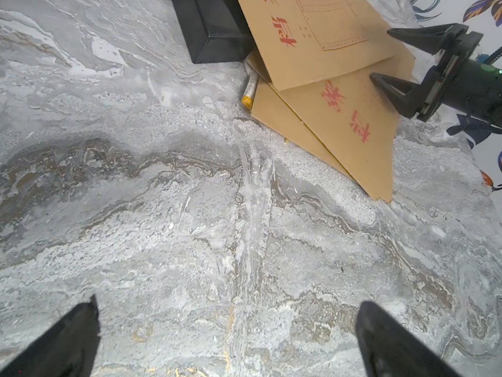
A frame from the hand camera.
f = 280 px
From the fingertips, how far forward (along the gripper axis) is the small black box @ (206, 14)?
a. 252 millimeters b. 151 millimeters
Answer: a
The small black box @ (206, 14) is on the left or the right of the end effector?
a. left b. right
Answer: a
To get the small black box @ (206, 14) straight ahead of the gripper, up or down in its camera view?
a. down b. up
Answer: b
